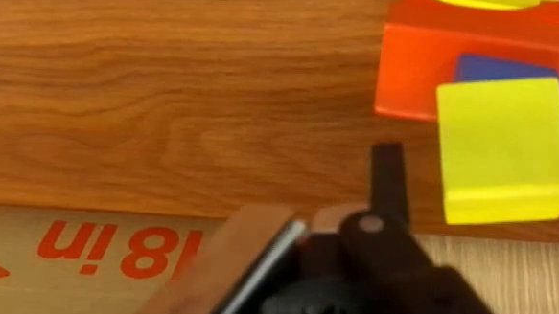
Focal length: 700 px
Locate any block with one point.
column 505, row 139
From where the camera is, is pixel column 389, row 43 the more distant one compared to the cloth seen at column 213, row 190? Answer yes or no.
This photo doesn't show any cloth.
